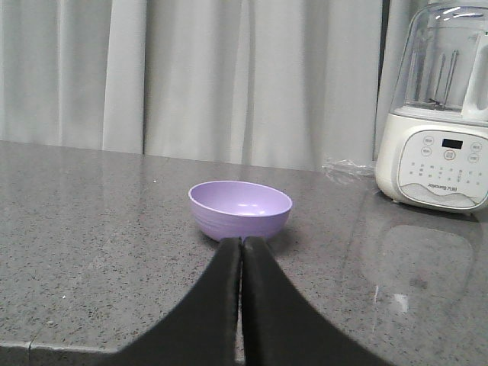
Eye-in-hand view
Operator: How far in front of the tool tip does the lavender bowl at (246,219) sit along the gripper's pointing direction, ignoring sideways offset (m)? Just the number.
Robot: 0.273
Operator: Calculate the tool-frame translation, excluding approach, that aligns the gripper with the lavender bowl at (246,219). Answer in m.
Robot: right: 0.007, down: 0.131
